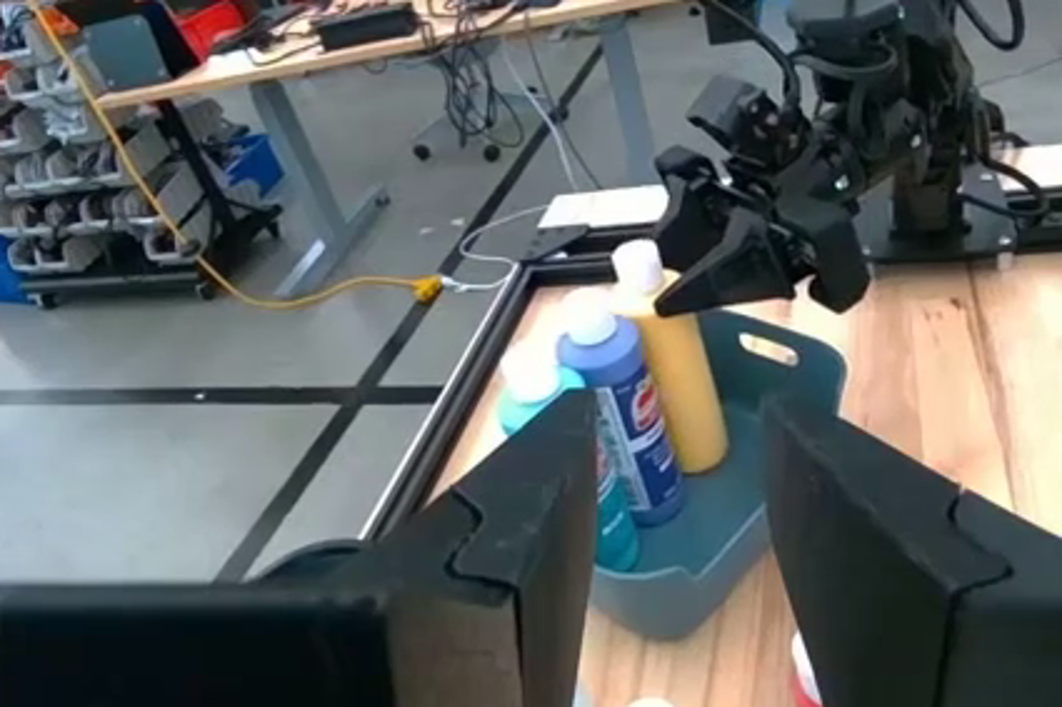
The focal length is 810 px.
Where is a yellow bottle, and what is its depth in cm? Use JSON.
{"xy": [670, 336], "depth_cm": 48.0}
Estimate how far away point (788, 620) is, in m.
0.444
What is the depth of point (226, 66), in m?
2.300
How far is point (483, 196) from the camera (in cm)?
310.6
